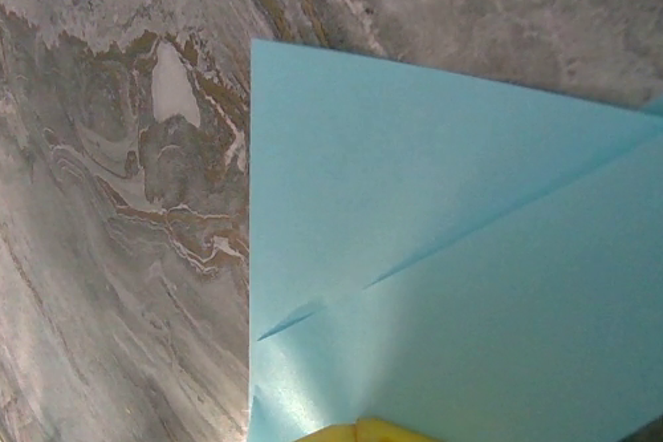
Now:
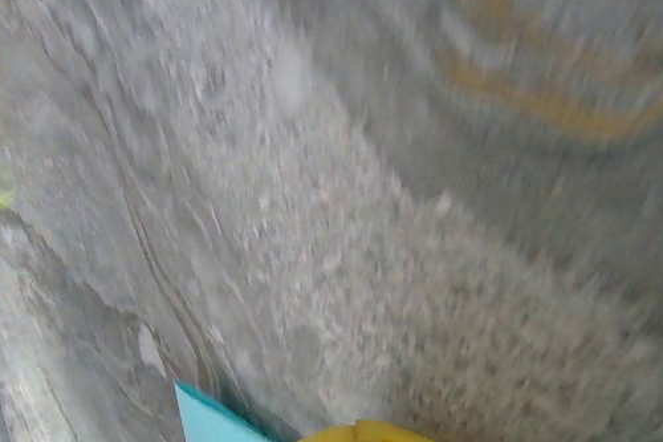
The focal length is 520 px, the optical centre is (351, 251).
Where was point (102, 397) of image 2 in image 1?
[82, 223]
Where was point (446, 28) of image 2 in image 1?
out of view
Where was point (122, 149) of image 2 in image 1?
out of view
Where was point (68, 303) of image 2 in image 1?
[35, 92]
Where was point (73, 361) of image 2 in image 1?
[40, 188]
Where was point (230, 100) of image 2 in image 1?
out of view
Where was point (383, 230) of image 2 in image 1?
out of view
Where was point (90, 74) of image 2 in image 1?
out of view
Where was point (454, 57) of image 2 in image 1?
out of view
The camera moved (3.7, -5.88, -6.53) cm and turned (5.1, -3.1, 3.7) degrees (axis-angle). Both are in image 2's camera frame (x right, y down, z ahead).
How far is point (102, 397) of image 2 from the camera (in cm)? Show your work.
Match in image 1: (82, 223)
Lens distortion: small
Corrected for the turn = (82, 223) rotated by (-5.1, 3.1, -3.7) degrees = (117, 286)
Shift in y = 286 - 397 = -111 px
Pixels from centre = 286 - 251 = 35 px
Depth = (focal length * move down - pixels from centre * move ahead) / shift = (520 * (-5.88) - 35 * (-6.53)) / (-111) = (-3057.6 - (-228.55)) / (-111) = -2829.05 / (-111) = 25.5 cm
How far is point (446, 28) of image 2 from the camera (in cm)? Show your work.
Match in image 1: out of view, so can't triangulate
Depth by eye ~ 7.0 cm
